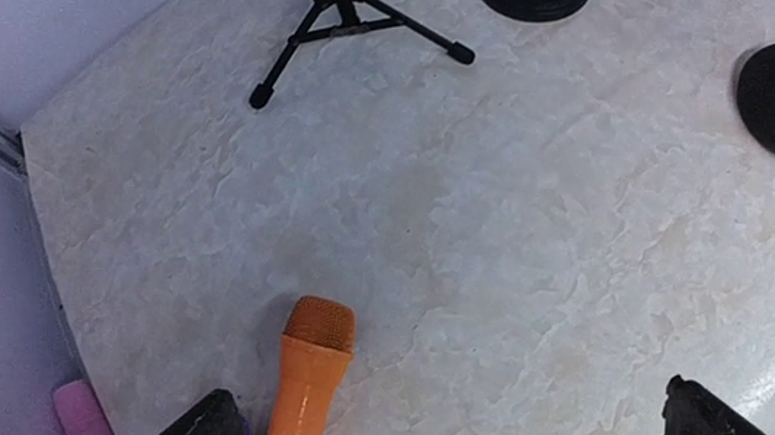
1. Is there more horizontal room between the pink microphone located at (x=76, y=403) and the left edge of the photo than between it and the right edge?
no
2. If this photo were rotated 90 degrees counterclockwise, would the pink microphone located at (x=76, y=403) end up nearer the bottom or top?
bottom
3. After mirroring the image top-to-bottom, which would appear higher, the orange plastic microphone located at (x=319, y=335) or the pink microphone located at (x=76, y=403)?
the pink microphone
